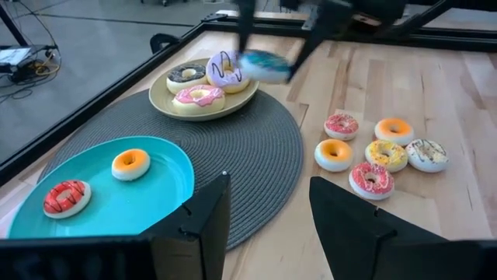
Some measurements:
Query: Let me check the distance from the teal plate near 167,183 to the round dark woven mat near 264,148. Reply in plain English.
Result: Going straight from the teal plate near 167,183 to the round dark woven mat near 264,148 covers 13.9 cm.
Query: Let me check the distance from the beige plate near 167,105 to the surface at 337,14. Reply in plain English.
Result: Going straight from the beige plate near 167,105 to the surface at 337,14 covers 32.1 cm.
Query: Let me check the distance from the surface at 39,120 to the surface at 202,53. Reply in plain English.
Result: Going straight from the surface at 39,120 to the surface at 202,53 covers 220.8 cm.
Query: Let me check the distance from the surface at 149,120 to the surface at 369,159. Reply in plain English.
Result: Going straight from the surface at 149,120 to the surface at 369,159 covers 34.3 cm.
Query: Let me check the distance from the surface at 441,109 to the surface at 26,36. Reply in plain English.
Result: Going straight from the surface at 441,109 to the surface at 26,36 covers 454.3 cm.
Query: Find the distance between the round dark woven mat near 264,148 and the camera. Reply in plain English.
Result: The camera sees the round dark woven mat near 264,148 at a depth of 36.0 cm.
